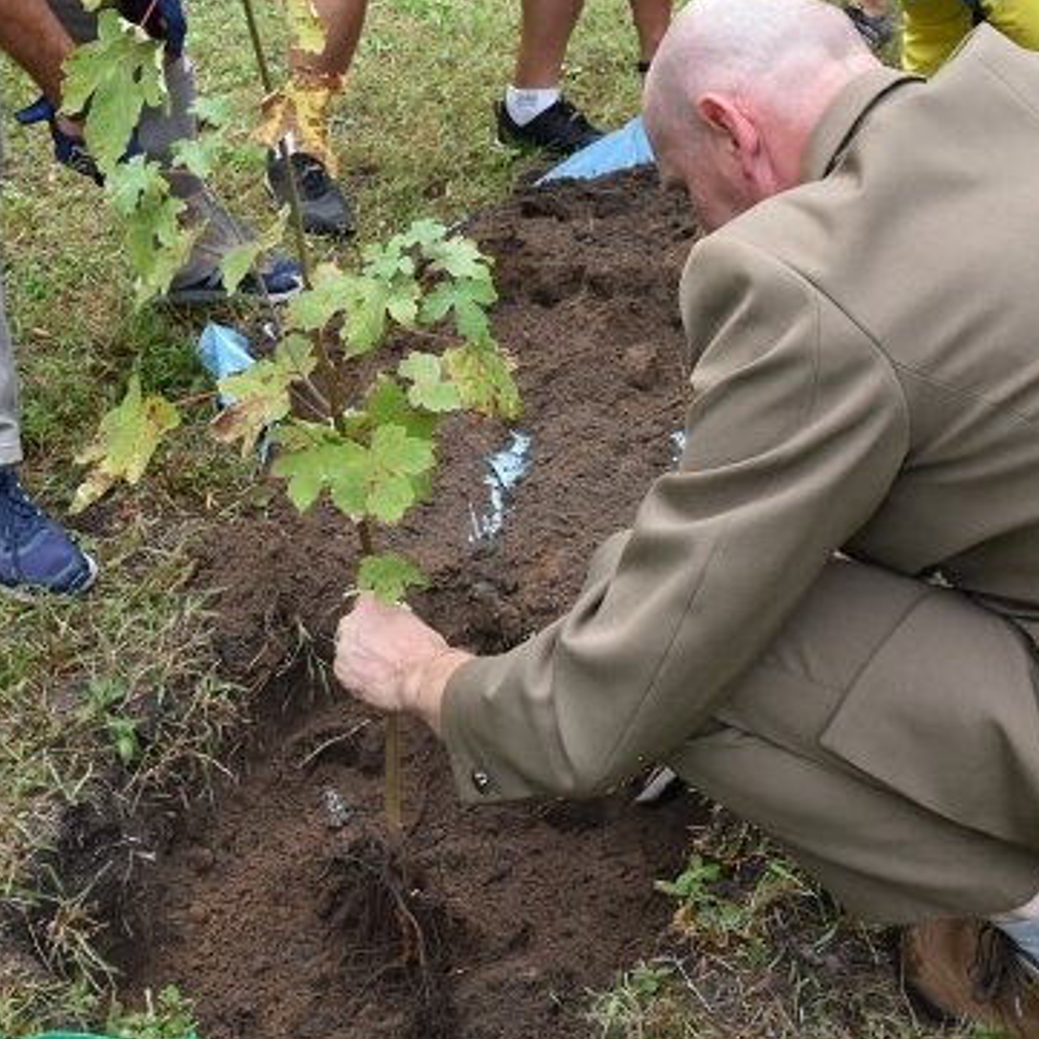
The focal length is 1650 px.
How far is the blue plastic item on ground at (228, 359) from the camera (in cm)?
309.6
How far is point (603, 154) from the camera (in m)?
3.869
